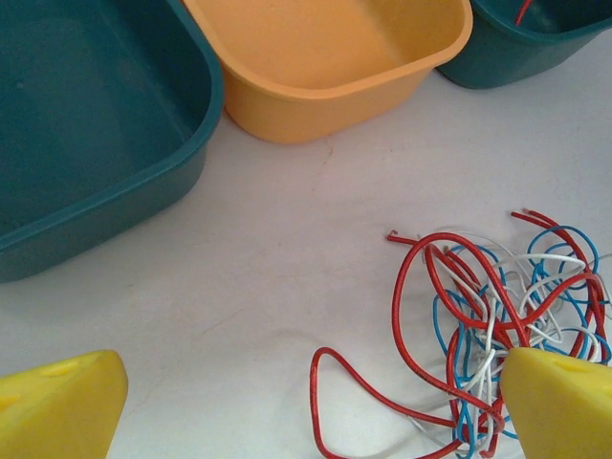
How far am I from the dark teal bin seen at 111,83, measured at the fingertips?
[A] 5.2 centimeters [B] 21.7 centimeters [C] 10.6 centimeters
[B] 21.7 centimeters
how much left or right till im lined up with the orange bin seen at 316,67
0.3 centimeters right
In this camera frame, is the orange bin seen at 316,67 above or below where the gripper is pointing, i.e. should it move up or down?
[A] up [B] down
[A] up
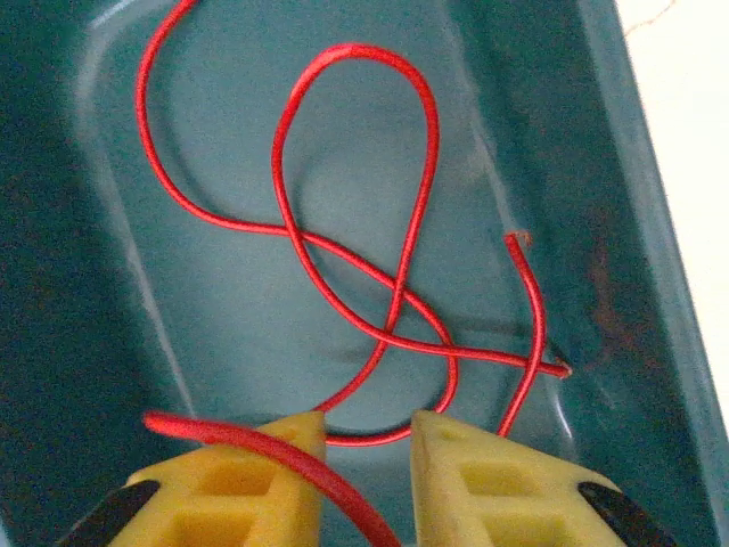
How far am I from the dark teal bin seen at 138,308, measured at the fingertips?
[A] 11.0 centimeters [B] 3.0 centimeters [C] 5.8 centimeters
[A] 11.0 centimeters
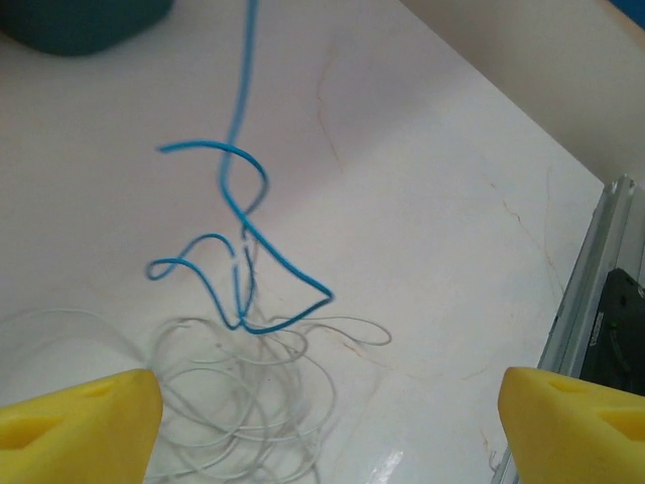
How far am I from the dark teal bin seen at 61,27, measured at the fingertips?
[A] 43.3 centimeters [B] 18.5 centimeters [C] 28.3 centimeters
[C] 28.3 centimeters
